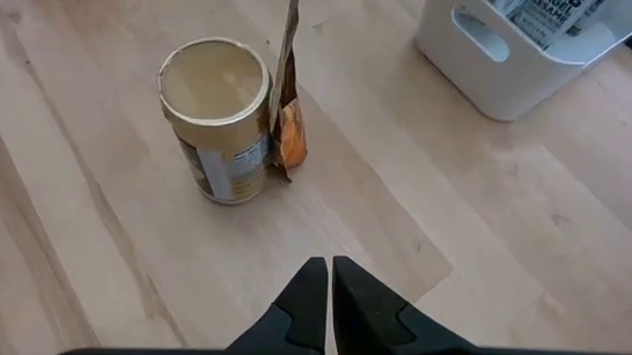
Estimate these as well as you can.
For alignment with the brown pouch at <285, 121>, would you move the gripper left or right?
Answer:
Going by the photo, left.
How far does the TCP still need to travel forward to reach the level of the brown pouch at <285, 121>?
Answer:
It's 13.2 centimetres.
